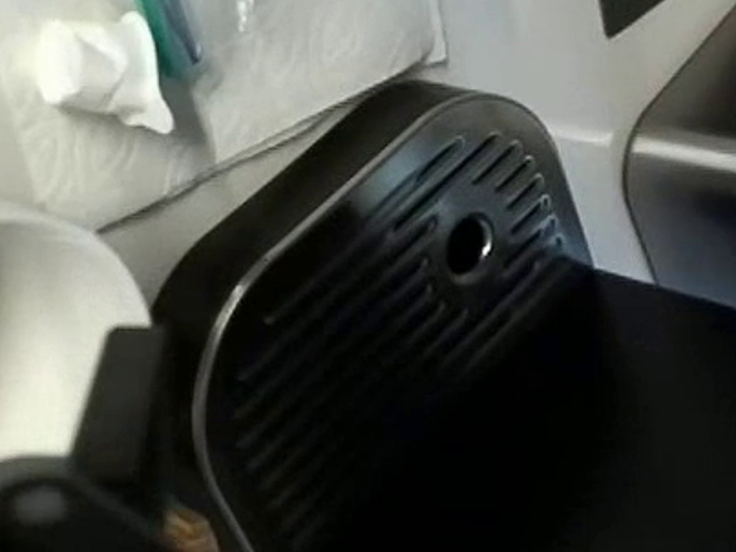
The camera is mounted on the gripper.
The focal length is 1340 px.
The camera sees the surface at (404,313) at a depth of 50.2 centimeters.
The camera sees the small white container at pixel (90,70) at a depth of 42.2 centimeters.
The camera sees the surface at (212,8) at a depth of 44.7 centimeters.
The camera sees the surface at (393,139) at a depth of 48.0 centimeters.
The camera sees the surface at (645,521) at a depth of 49.4 centimeters.
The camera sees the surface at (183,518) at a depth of 46.6 centimeters.
